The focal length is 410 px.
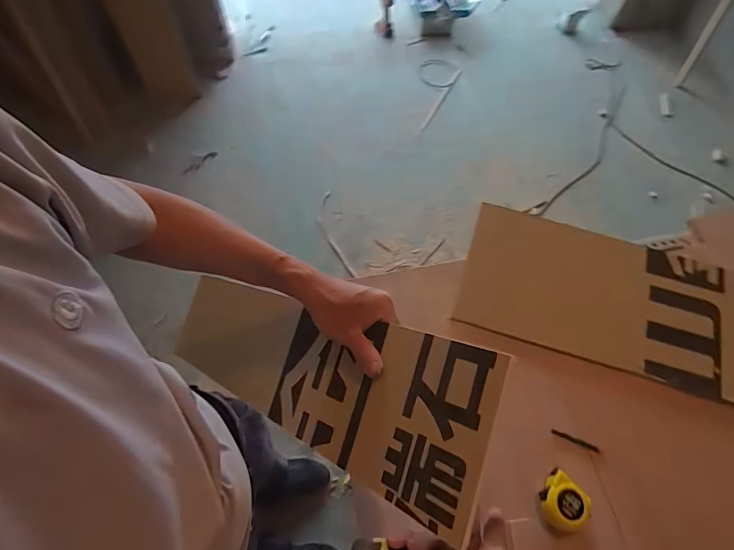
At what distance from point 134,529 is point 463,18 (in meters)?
2.42

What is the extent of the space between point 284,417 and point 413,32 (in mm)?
2191

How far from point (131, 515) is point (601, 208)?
1939 mm

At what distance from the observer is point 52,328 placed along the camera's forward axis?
0.858ft

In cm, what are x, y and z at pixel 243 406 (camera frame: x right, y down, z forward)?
(-17.5, 19.2, 61.3)

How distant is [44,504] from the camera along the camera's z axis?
234mm

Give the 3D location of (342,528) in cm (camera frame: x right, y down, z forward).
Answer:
(-6.2, 73.5, 118.2)

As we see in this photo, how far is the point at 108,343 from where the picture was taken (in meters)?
0.30

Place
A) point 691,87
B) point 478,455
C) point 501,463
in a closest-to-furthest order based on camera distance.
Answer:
point 478,455 → point 501,463 → point 691,87

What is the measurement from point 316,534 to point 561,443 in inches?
33.31

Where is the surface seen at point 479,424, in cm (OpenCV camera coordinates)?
(9.6, 12.5, 33.0)

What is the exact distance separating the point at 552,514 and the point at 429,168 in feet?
4.77

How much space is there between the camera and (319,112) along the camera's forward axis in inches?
73.36

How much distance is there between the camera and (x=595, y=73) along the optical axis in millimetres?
2157

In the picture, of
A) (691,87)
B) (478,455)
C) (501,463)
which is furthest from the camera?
(691,87)

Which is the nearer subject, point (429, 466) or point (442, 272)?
point (429, 466)

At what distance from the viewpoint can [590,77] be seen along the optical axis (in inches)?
85.06

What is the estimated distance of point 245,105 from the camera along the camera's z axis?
6.118 ft

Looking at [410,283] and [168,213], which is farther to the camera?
[410,283]

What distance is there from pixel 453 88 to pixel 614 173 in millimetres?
866

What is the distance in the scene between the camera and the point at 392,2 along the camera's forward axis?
202.2 cm

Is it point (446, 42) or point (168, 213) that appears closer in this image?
point (168, 213)

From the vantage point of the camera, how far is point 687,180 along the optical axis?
5.573 feet
